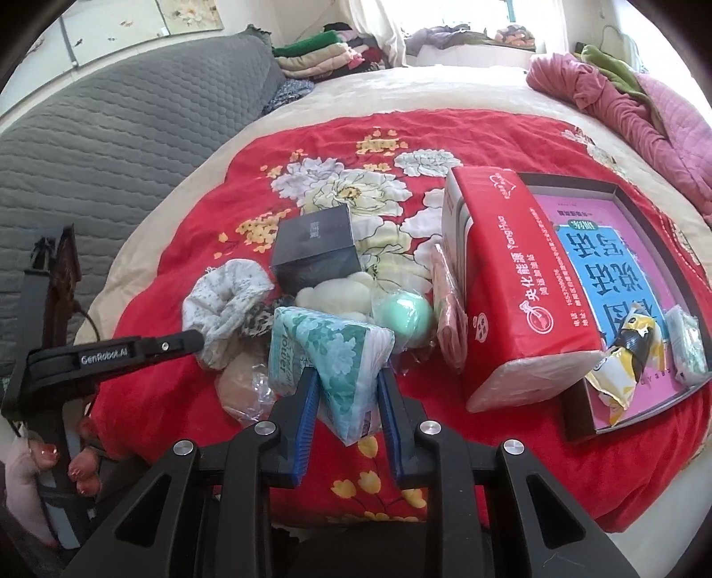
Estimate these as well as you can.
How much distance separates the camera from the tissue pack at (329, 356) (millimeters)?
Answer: 120 millimeters
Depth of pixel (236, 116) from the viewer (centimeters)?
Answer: 91.0 centimeters
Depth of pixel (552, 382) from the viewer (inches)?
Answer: 4.9 inches
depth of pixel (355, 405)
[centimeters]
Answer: 11.1 centimeters
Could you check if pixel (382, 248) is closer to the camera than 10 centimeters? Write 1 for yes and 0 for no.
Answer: 0
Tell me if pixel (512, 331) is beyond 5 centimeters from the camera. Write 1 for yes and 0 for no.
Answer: 1
